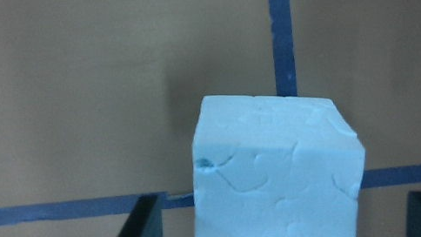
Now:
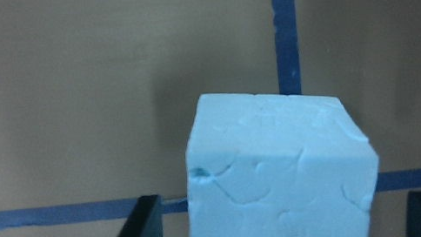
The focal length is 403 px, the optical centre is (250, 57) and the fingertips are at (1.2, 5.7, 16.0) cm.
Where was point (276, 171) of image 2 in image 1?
[273, 162]
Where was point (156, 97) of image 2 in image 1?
[163, 98]
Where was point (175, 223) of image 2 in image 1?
[180, 218]
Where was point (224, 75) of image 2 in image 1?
[226, 78]
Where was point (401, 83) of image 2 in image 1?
[389, 84]
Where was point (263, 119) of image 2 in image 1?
[261, 117]
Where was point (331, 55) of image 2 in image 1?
[325, 59]
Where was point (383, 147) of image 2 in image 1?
[372, 144]
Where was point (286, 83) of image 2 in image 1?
[283, 85]
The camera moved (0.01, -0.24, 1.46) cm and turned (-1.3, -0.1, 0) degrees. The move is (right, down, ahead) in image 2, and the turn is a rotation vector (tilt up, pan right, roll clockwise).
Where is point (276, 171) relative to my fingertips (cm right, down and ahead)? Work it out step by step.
Same point in image 1: (273, 162)
Lens distortion: small
With the camera's turn undone = (273, 162) rotated by (1.3, 0.1, 0) degrees = (274, 152)
Disparity in y = 152 - 171 = -19 px
Pixels from centre = 152 - 57 = 95 px
Depth = (focal length × move down - pixels from centre × move ahead) / disparity = (403 × (-0.24) - 95 × 1.46) / (-19) = (-96.72 - 138.7) / (-19) = -235.42 / (-19) = 12.4 cm
Right of the camera = (x - centre x) × depth / focal length = (276 - 250) × 12.4 / 403 = 0.8 cm
Down from the camera = (y - centre y) × depth / focal length = (171 - 57) × 12.4 / 403 = 3.5 cm
Offset = (right, down, depth) - fingertips = (0.8, 3.5, 12.4) - (1.2, 5.7, 16.0) = (-0.4, -2.2, -3.6) cm
Between the fingers? no
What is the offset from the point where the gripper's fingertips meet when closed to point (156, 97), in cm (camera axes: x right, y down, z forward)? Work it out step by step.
Same point in image 1: (163, 98)
Lens distortion: small
With the camera's turn undone = (163, 98) rotated by (1.3, 0.1, 0) degrees = (164, 89)
Disparity in x = 164 - 156 = 8 px, too small to triangulate
Depth by eye ≈ 17.9 cm
Right of the camera = (x - centre x) × depth / focal length = (156 - 250) × 17.9 / 403 = -4.2 cm
Down from the camera = (y - centre y) × depth / focal length = (97 - 57) × 17.9 / 403 = 1.8 cm
Offset = (right, down, depth) - fingertips = (-4.2, 1.8, 17.9) - (1.2, 5.7, 16.0) = (-5.4, -3.9, 1.9) cm
Between the fingers? no
